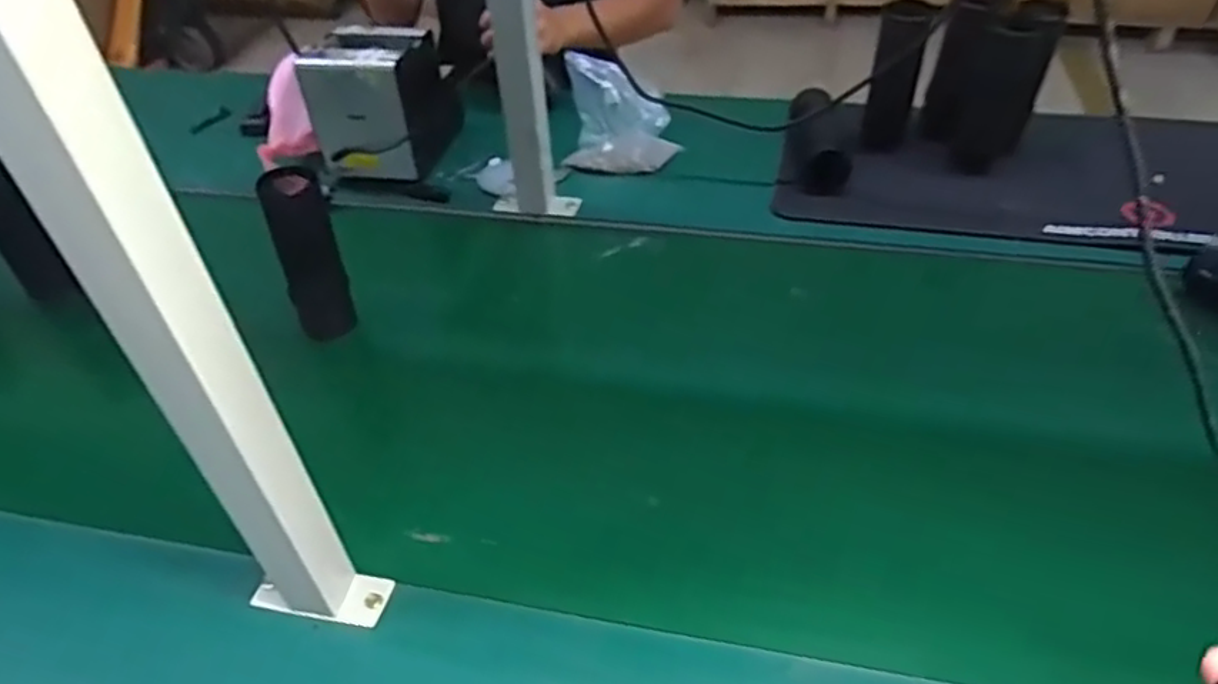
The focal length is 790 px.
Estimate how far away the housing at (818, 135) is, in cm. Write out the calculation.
Edge pixels: (800, 91), (831, 196)
True span ~ 13.3 cm
Span in the image = sqrt((831 - 800)**2 + (196 - 91)**2) = 109 px
Depth = focal length * true span / span in the image = 790 * 13.3 / 109 = 96.4 cm
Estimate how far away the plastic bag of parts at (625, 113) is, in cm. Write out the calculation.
Edge pixels: (610, 61), (610, 174)
True span ~ 14.0 cm
Span in the image = 174 - 61 = 113 px
Depth = focal length * true span / span in the image = 790 * 14.0 / 113 = 97.9 cm
